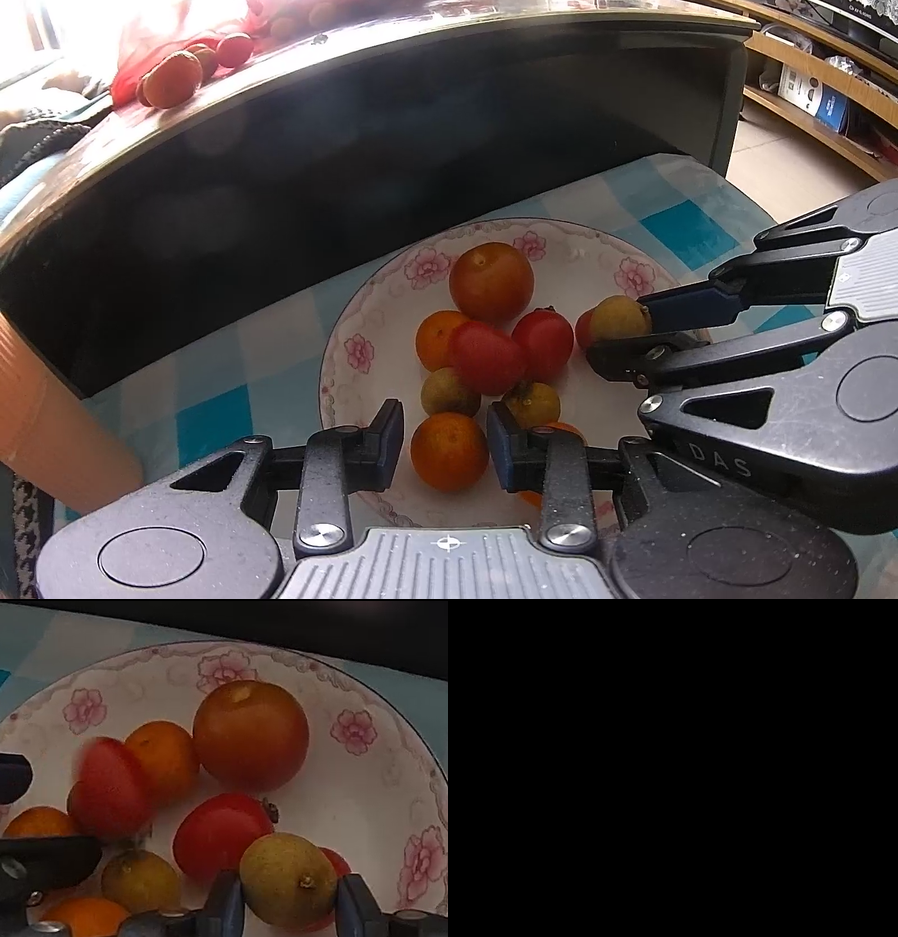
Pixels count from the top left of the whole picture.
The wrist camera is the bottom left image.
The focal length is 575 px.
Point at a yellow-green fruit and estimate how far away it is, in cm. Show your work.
Position in the image: (287, 880)
Edges: (271, 926), (305, 838)
Size in the image = sqrt((305 - 271)**2 + (926 - 838)**2) = 94 px
Physical size ~ 2.3 cm
Depth = focal length * physical size / size in the image = 575 * 2.3 / 94 = 14.1 cm
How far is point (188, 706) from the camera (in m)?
0.243
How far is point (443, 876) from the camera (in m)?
0.171
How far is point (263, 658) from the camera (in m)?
0.239
